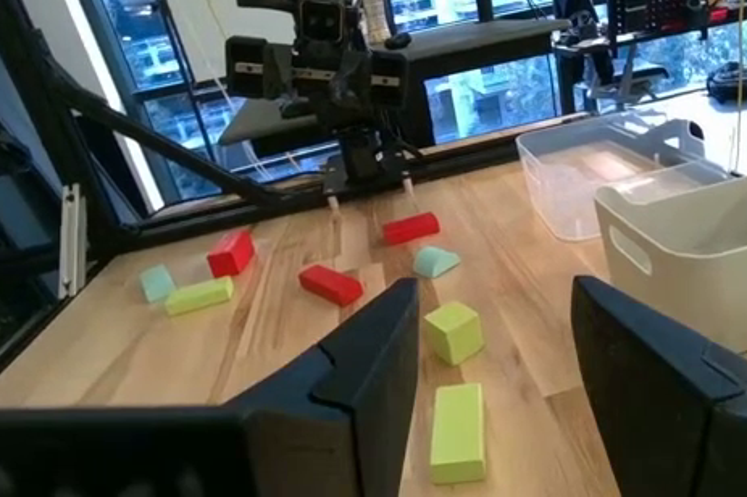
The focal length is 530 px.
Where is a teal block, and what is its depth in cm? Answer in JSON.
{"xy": [157, 279], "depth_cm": 59.4}
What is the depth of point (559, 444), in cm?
29.6
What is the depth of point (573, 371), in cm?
35.0
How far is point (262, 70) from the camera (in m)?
0.549
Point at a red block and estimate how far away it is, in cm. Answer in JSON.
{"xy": [321, 279], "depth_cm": 50.8}
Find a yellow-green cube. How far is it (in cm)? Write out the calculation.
Pixel: (454, 321)
Edges: (440, 308), (470, 354)
Size in pixels = sqrt((470 - 440)^2 + (354 - 308)^2) = 55 px
Actual size ≈ 3.9 cm
Depth = focal length * actual size / size in pixels = 530 * 3.9 / 55 = 37.6 cm
